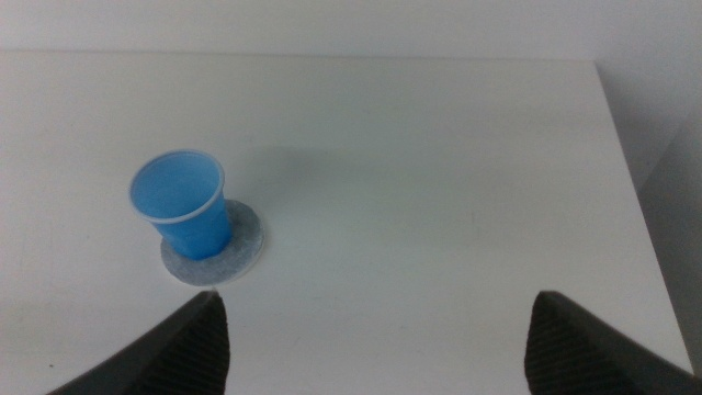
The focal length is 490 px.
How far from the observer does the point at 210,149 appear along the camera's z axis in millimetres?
514

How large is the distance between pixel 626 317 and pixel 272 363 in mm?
274

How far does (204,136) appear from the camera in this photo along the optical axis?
527mm

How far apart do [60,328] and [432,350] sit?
0.962 ft

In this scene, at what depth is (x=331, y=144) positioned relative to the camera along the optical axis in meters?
0.51

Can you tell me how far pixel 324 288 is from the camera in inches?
16.13

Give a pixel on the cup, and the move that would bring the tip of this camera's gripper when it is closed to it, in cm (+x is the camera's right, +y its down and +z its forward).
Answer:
(180, 205), offset (-14.2, -2.7, 29.0)

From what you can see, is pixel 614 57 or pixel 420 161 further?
pixel 614 57

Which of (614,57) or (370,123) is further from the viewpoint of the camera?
(614,57)

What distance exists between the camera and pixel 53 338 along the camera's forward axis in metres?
0.39

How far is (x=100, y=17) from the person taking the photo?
571mm

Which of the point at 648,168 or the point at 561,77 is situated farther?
the point at 648,168

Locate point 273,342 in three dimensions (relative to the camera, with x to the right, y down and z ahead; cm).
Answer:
(-5.4, 11.0, 38.2)

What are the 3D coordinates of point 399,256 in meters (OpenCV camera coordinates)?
(0.048, 0.048, 0.425)

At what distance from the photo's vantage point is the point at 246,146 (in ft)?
1.69

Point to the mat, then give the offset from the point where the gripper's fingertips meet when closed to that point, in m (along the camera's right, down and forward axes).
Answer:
[234,249], offset (-0.102, 0.011, 0.309)

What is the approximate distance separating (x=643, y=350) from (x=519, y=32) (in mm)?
529

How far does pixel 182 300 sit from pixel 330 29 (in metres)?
0.34

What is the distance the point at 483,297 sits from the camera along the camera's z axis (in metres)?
0.40
